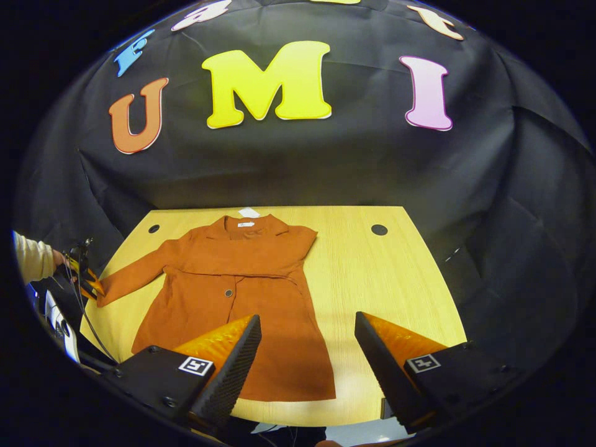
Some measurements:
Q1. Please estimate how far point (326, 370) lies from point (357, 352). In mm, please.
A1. 75 mm

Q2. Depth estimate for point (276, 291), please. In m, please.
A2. 0.429 m

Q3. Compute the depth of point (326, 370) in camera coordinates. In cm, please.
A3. 26.4 cm

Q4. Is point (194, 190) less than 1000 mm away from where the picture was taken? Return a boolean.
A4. true

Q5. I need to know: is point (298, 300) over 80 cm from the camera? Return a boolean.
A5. false

